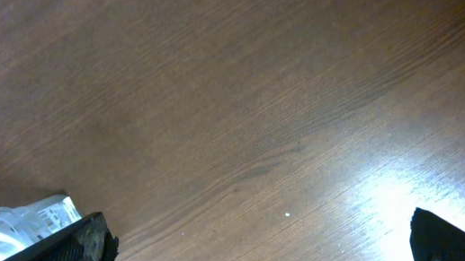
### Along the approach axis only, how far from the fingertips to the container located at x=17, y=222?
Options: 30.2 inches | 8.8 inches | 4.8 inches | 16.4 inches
4.8 inches

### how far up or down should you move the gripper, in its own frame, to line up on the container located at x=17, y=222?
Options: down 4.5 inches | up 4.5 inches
down 4.5 inches

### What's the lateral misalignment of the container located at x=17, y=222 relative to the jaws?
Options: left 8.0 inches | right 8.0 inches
left 8.0 inches

